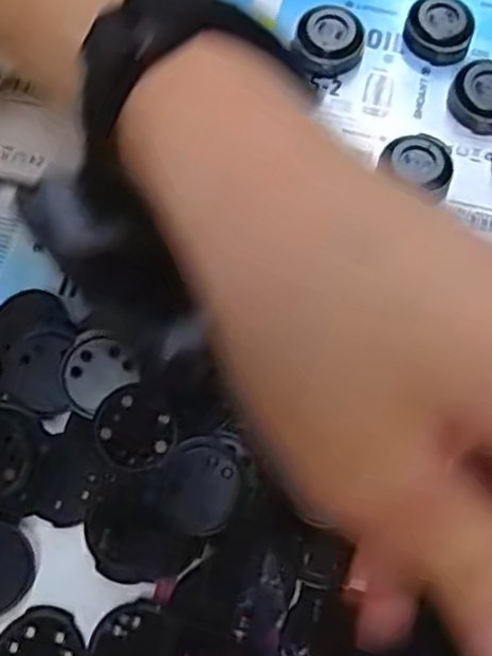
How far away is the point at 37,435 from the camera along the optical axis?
26.6 cm

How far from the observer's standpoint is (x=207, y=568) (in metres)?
0.254

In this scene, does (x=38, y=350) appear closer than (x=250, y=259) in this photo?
No

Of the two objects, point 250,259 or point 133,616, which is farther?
point 133,616

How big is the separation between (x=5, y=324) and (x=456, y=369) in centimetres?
21.1

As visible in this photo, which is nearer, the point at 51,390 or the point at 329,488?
the point at 329,488

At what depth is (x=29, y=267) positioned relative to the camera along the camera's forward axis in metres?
0.292

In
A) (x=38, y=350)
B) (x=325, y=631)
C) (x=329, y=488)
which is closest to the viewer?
(x=329, y=488)

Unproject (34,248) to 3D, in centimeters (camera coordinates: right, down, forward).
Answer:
(-8.1, -3.1, 29.5)

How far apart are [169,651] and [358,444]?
0.550 feet

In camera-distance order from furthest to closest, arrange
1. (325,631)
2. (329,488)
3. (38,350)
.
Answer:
(38,350) > (325,631) > (329,488)

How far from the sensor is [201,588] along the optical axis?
9.95 inches

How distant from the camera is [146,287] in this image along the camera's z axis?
18.7 centimetres

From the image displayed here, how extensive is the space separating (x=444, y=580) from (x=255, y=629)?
0.143 metres

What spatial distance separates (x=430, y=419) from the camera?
106 mm

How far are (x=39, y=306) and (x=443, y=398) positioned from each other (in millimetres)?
204

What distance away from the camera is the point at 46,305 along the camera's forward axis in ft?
0.922

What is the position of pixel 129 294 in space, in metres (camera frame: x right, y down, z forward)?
(-0.028, -0.008, 0.188)

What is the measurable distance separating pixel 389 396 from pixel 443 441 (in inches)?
0.41

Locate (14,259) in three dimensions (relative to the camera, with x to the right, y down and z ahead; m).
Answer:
(-0.088, -0.026, 0.294)

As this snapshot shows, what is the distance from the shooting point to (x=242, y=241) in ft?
0.397

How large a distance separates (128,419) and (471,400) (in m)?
0.175

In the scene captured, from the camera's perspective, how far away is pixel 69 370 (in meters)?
0.268
